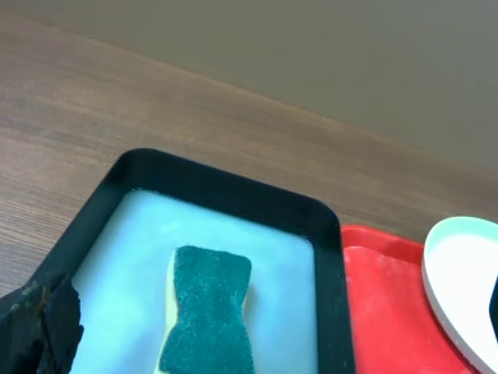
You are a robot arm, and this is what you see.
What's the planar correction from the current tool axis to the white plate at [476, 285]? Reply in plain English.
The gripper should go 18.0 cm right and 21.5 cm down.
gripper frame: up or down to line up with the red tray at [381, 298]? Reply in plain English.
In gripper coordinates, pointing straight at the red tray at [381, 298] requires the gripper to move down.
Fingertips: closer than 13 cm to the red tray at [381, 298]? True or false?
False
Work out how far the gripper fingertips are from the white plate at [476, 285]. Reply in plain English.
35.5 cm away.
